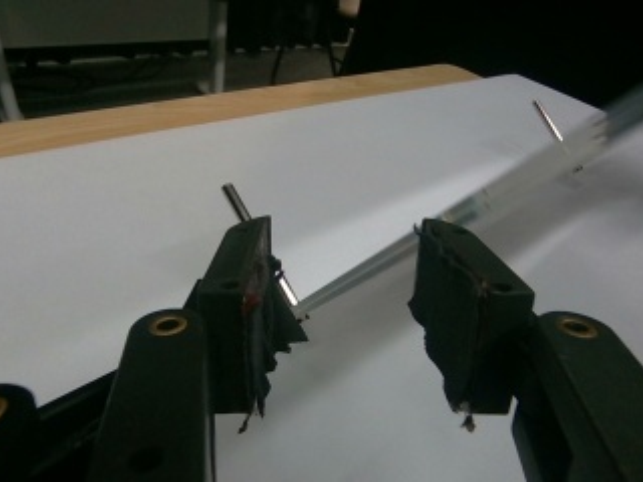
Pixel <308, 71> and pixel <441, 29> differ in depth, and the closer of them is pixel <441, 29>.
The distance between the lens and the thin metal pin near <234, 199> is 26.6 cm.
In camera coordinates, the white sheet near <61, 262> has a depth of 20.4 cm.
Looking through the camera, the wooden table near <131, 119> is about 36.5 cm away.
